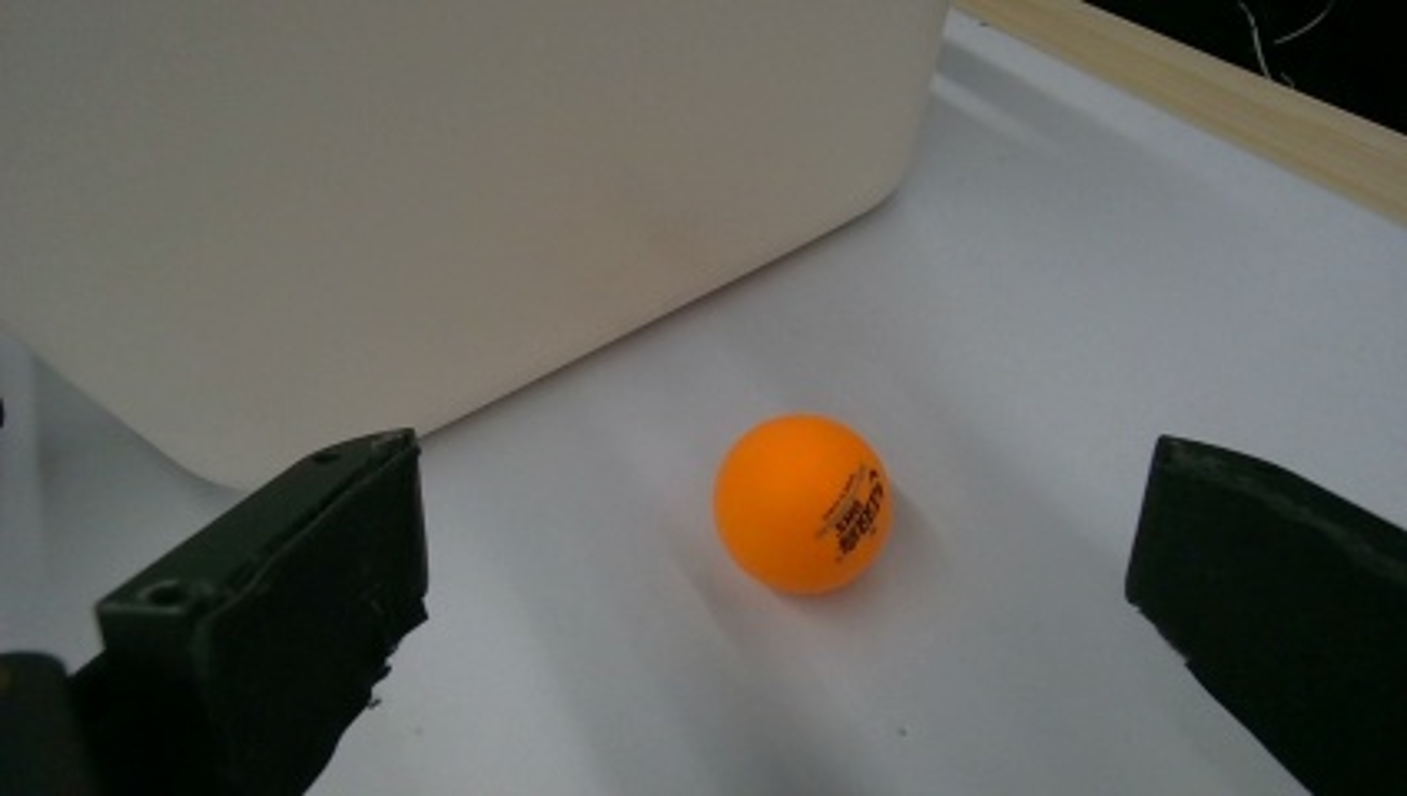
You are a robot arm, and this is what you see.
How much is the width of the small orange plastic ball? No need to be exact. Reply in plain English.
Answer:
Probably around 4 cm.
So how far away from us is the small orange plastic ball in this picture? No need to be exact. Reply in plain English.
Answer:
It's roughly 15 cm from the lens.
